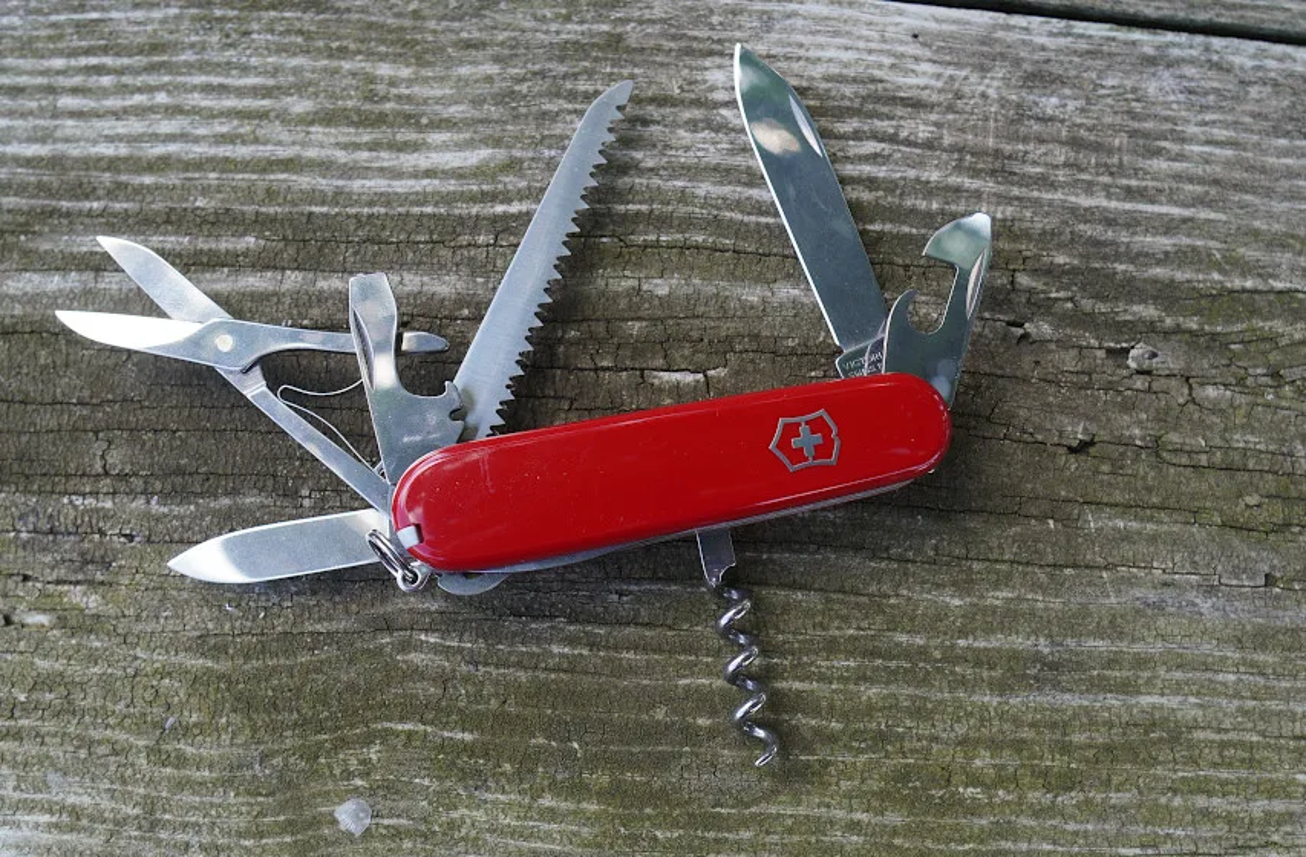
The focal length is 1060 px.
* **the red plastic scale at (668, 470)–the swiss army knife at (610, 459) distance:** 1 centimetre
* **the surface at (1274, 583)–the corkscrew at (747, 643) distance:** 10 centimetres
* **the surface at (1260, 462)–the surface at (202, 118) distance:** 20 centimetres
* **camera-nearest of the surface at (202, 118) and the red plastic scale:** the red plastic scale
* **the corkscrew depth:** 18 centimetres
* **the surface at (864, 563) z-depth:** 19 centimetres
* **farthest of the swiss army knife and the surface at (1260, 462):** the surface at (1260, 462)
